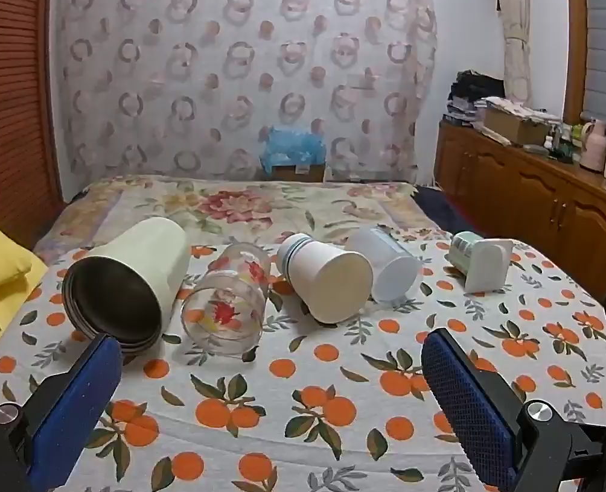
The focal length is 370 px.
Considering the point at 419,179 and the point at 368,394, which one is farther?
the point at 419,179

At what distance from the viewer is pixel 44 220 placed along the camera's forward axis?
105.2 cm

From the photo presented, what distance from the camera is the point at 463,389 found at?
85 mm

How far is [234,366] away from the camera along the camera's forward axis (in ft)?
0.93

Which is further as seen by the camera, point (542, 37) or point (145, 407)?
point (542, 37)

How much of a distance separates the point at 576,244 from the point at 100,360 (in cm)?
164.4

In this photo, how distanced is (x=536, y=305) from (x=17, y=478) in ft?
1.54

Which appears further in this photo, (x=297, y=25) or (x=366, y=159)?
(x=366, y=159)

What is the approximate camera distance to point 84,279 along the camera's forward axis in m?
0.27

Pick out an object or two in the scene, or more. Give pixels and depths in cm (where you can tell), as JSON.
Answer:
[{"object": "white paper cup", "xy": [326, 278], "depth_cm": 31.7}, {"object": "translucent plastic cup", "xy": [383, 263], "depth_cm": 35.4}, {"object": "orange-print bedspread", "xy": [272, 453], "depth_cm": 21.3}, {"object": "cream steel-lined tumbler", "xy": [127, 284]}]

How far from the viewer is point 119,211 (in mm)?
1111

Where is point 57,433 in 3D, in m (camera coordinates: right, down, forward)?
(-0.053, 0.043, 0.061)

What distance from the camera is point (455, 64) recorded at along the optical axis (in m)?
2.09

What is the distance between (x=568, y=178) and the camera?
1.26 metres

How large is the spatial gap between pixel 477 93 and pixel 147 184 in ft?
6.23

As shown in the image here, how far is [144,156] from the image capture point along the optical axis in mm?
2048

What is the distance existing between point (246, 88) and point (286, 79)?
24.0 centimetres

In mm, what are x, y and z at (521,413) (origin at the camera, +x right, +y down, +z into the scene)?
(49, 37, 66)
